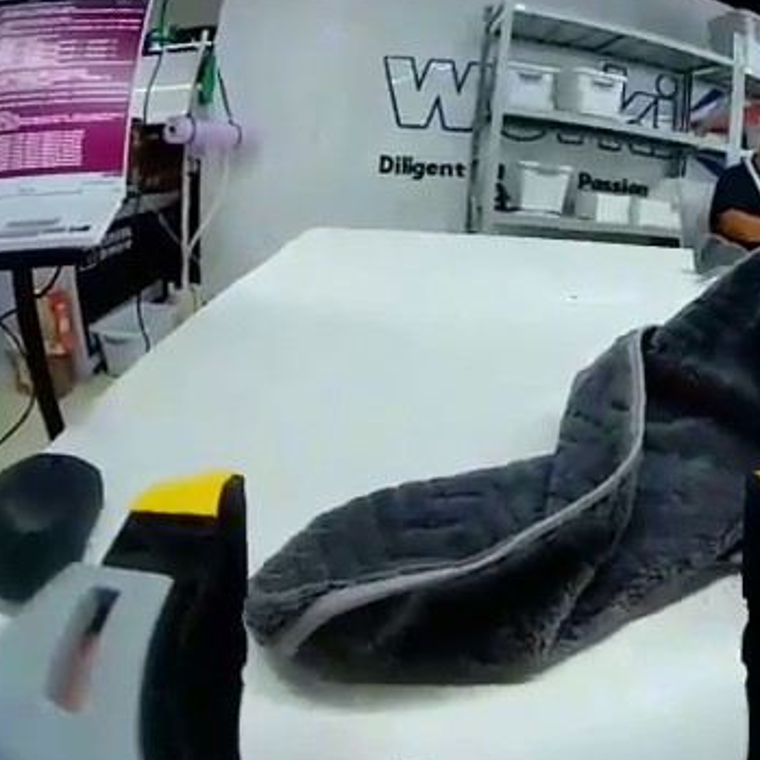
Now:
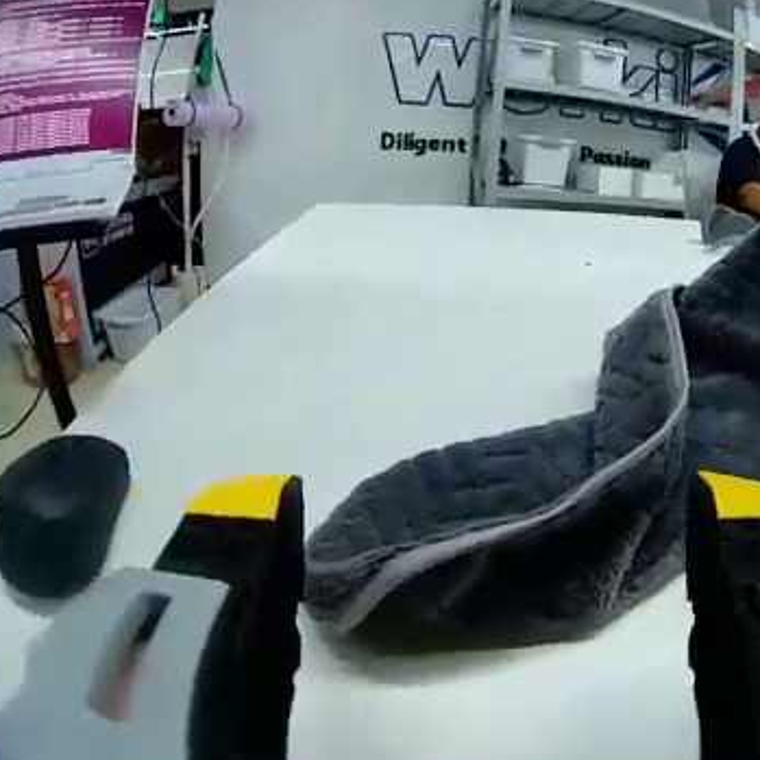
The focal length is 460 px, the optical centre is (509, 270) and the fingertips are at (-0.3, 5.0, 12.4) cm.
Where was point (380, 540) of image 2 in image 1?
[328, 574]
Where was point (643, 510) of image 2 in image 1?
[586, 561]
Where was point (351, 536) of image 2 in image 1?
[300, 569]
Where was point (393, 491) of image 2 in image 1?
[346, 526]
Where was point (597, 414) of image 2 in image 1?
[556, 458]
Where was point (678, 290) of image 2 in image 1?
[649, 332]
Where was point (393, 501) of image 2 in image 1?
[345, 537]
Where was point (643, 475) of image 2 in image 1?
[586, 526]
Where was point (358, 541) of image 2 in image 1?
[306, 574]
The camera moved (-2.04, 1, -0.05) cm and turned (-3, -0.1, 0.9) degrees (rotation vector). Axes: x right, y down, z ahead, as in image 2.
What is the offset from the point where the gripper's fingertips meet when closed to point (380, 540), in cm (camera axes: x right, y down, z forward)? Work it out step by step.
Match in image 1: (328, 574)
Lens distortion: too large to triangulate
Depth: about 14.5 cm
Right of the camera: about -4.8 cm
Down from the camera: about 10.0 cm
From the fingertips = (right, down, depth) - fingertips = (-4.8, 10.0, 14.5) - (-0.3, 5.0, 12.4) = (-4.5, 5.0, 2.1) cm
Would the fingertips close on that exact spot? no
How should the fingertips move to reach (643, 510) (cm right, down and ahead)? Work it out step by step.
Match in image 1: (586, 561)
Lens distortion: too large to triangulate
Depth: about 15.3 cm
Right of the camera: about 5.1 cm
Down from the camera: about 9.2 cm
From the fingertips = (right, down, depth) - fingertips = (5.1, 9.2, 15.3) - (-0.3, 5.0, 12.4) = (5.4, 4.2, 2.9) cm
Would the fingertips close on that exact spot? no
